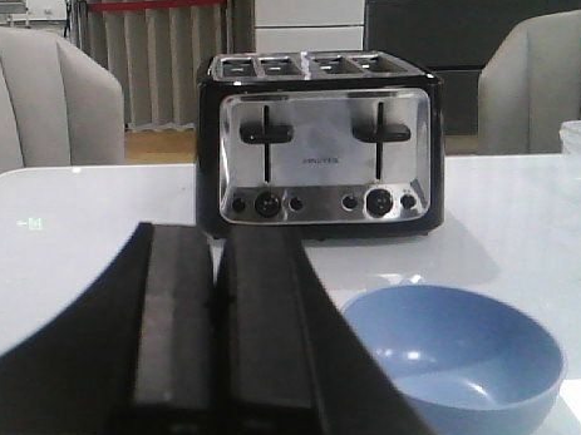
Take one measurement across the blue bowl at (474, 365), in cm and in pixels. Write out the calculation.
Physical size: about 12.8 cm
Opposite edges: (409, 284), (532, 432)
Size in pixels = sqrt((532 - 409)^2 + (432 - 284)^2) = 192 px
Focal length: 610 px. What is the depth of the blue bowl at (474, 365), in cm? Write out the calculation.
Distance from the camera = focal length * physical size / size in pixels = 610 * 12.8 / 192 = 40.7 cm
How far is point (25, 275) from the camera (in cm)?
60.2
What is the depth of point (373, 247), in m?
0.65
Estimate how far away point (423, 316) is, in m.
0.45
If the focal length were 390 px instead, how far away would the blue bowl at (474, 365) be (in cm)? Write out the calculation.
Distance from the camera = focal length * physical size / size in pixels = 390 * 12.8 / 192 = 26.0 cm
